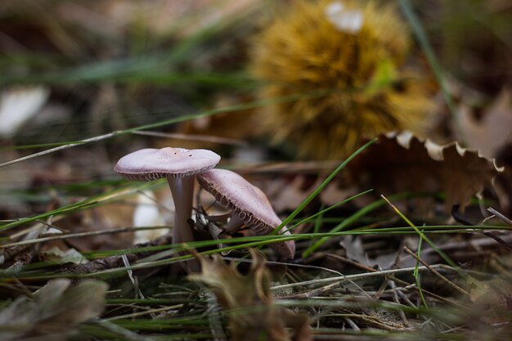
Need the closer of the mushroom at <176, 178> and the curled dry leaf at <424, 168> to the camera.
the mushroom

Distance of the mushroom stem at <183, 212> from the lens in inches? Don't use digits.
ten inches

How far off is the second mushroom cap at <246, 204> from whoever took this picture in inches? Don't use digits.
nine inches

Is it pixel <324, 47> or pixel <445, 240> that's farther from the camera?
pixel <324, 47>

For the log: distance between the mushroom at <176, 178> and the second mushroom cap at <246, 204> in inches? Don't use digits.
one inch

